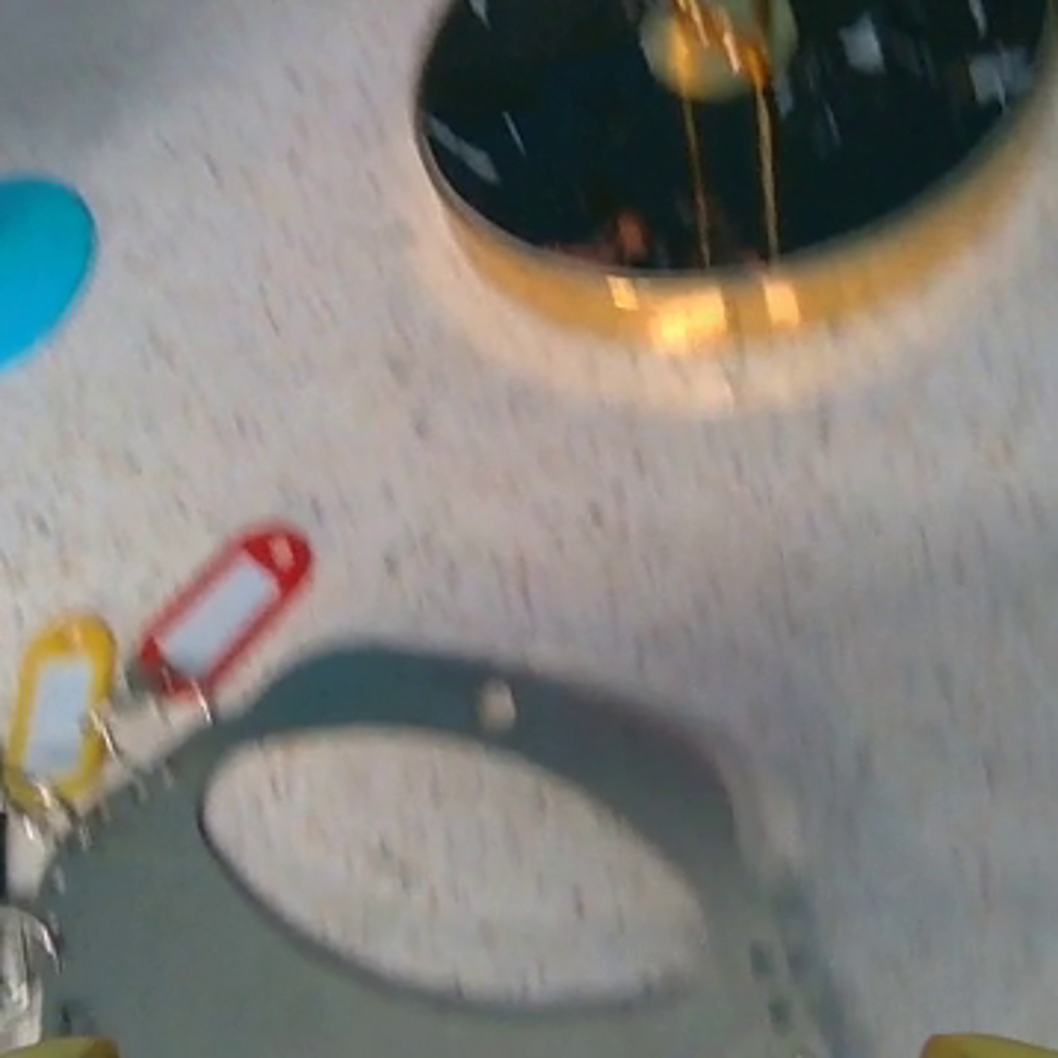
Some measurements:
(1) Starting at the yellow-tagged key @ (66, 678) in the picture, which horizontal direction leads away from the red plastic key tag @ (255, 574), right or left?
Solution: Left
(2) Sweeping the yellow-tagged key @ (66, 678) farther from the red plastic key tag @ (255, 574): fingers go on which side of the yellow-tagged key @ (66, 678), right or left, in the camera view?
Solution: Right
